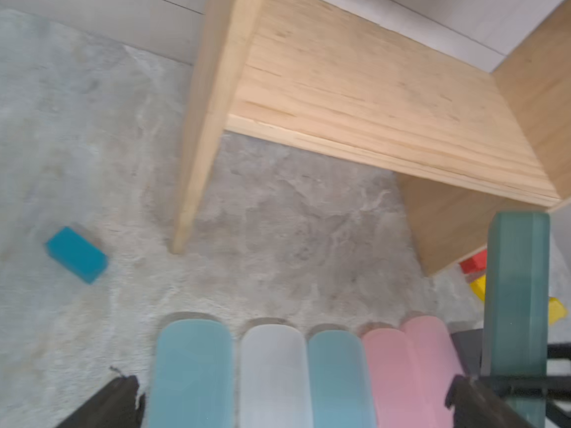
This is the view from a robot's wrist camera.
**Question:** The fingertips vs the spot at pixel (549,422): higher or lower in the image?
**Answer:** Higher.

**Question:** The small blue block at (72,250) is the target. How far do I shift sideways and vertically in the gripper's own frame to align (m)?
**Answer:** Left by 0.212 m; down by 0.094 m.

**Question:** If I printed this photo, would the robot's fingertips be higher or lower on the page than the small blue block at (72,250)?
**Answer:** Lower.

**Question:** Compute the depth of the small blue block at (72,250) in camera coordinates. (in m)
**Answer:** Around 0.317 m.

